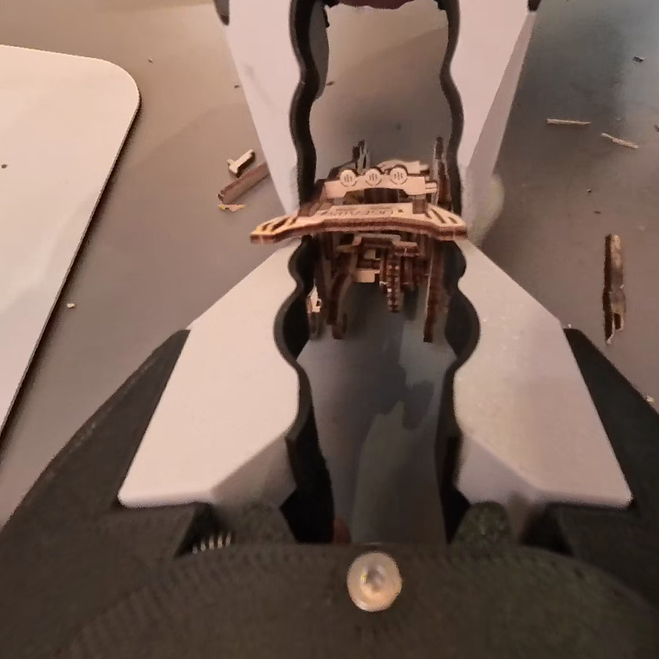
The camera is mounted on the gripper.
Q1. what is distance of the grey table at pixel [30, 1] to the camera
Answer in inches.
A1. approximately 9.5 in

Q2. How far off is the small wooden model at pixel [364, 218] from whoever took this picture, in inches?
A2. approximately 4.6 in

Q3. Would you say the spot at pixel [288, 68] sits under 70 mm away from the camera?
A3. no

